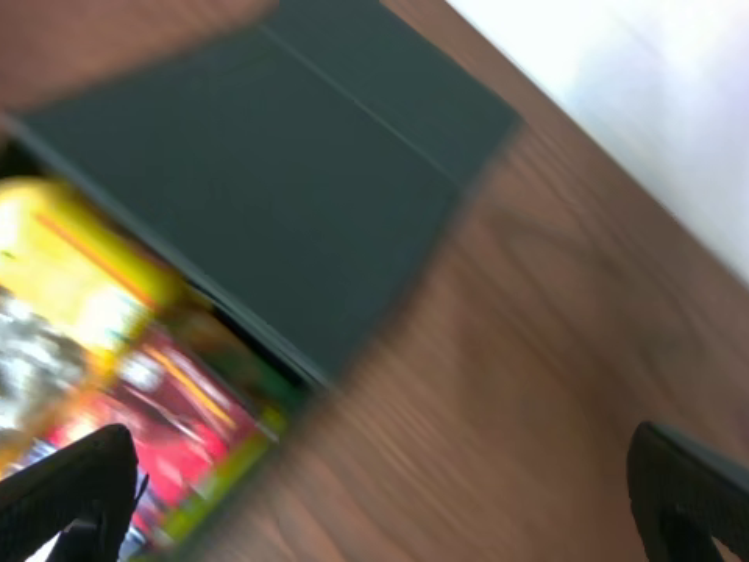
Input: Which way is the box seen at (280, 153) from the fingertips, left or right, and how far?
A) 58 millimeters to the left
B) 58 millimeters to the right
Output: A
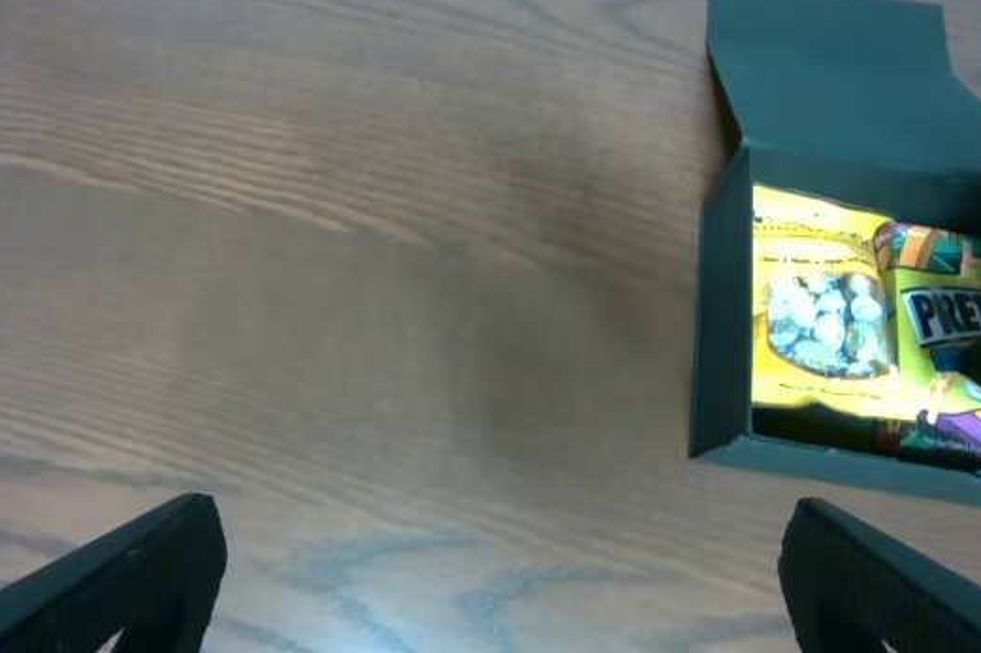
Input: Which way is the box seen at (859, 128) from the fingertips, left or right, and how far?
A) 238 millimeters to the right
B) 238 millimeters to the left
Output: A
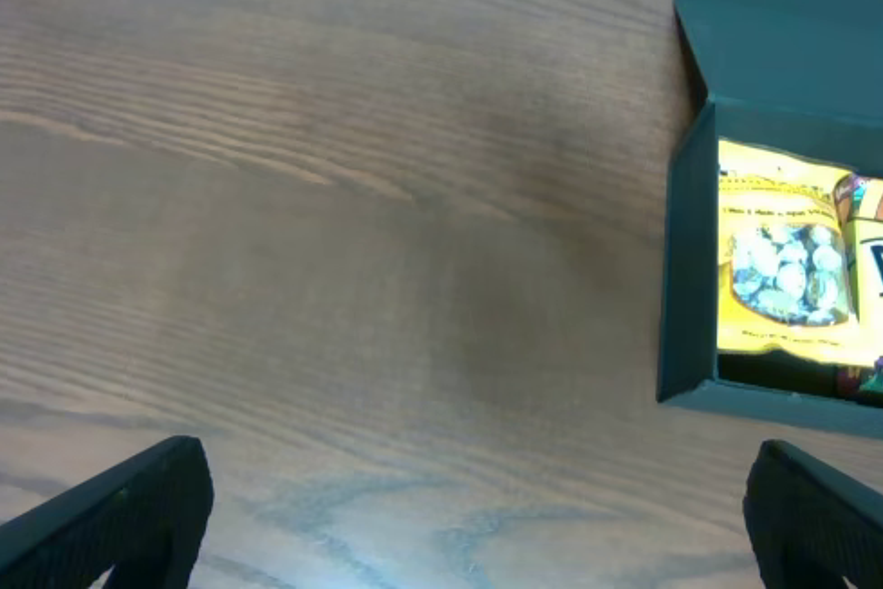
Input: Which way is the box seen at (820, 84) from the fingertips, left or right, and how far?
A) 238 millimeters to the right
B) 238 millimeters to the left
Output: A
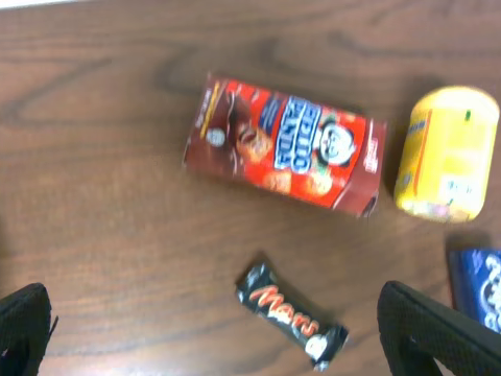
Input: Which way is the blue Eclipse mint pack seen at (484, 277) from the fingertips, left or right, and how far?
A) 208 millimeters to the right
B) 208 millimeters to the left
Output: A
